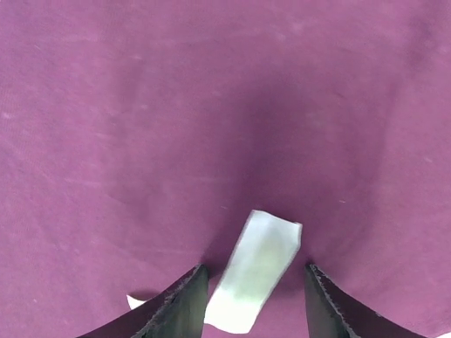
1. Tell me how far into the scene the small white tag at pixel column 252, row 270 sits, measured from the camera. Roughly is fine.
15 cm
